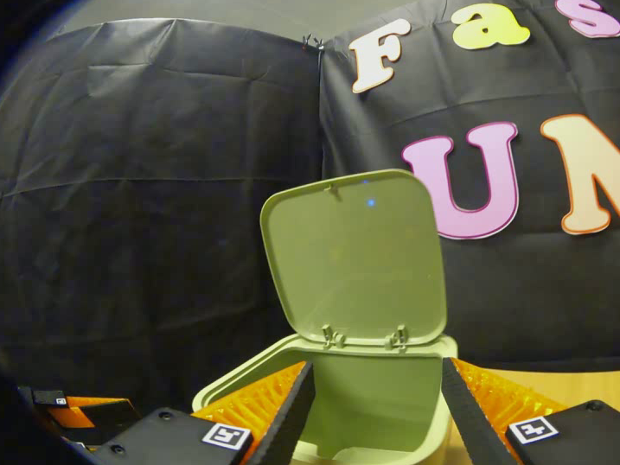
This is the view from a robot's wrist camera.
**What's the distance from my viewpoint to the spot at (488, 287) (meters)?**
I'd say 0.589 meters.

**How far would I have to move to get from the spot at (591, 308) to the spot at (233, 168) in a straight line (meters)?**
Roughly 1.105 meters in a straight line.

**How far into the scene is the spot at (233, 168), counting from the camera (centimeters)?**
Depth: 89.5 centimeters.

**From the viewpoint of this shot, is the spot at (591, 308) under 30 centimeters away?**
no

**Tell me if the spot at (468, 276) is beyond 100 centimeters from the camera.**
no

